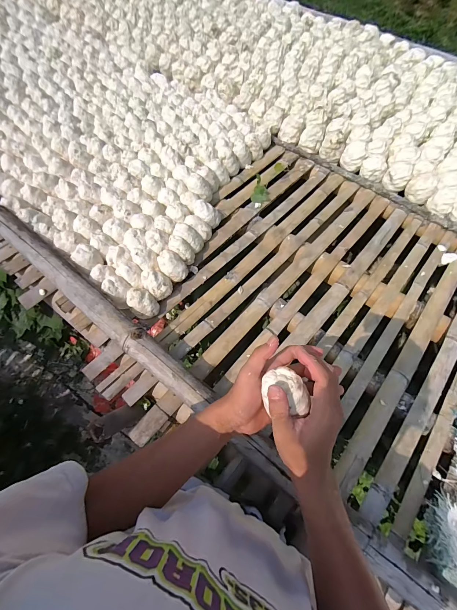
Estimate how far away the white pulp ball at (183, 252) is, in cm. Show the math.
Opposite edges: (169, 237), (194, 260)
True size: about 9.5 cm
Size in the image = sqrt((194 - 169)^2 + (260 - 237)^2) = 34 px
Focal length: about 280 px
Distance = focal length * true size / size in the image = 280 * 9.5 / 34 = 78.2 cm
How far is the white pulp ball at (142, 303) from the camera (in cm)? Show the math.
Opposite edges: (129, 288), (156, 315)
True size: about 9.4 cm
Size in the image = sqrt((156 - 129)^2 + (315 - 288)^2) = 38 px
Distance = focal length * true size / size in the image = 280 * 9.4 / 38 = 69.3 cm
